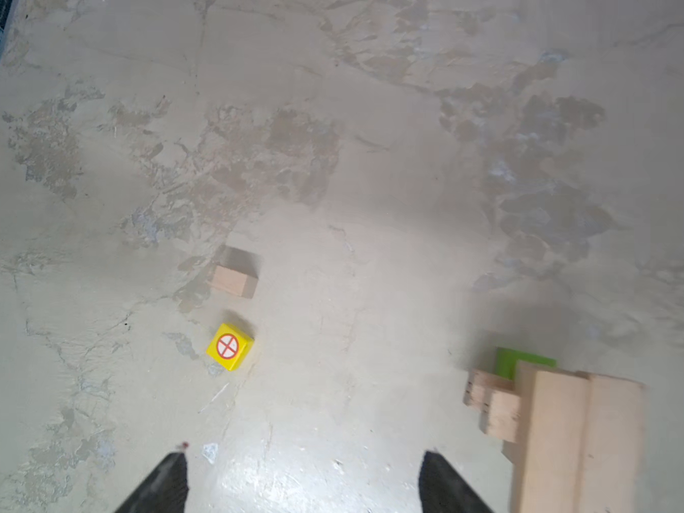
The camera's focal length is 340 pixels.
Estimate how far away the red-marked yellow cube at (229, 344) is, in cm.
27.9
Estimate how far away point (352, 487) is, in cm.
28.6
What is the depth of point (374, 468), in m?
0.285
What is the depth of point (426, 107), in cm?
30.7
